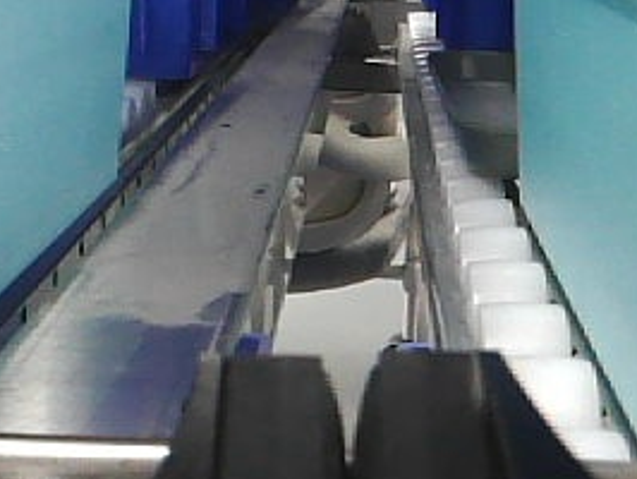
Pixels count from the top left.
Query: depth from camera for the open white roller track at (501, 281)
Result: In this image, the depth of the open white roller track at (501, 281) is roughly 0.374 metres.
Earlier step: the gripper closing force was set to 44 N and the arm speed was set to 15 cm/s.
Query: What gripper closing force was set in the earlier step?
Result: It was 44 N.
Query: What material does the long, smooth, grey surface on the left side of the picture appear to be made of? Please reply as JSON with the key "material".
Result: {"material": "metal"}
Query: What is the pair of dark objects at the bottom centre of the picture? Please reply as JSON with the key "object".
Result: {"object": "gripper fingers"}
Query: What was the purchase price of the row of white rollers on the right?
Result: The purchase price cannot be determined from the photo.
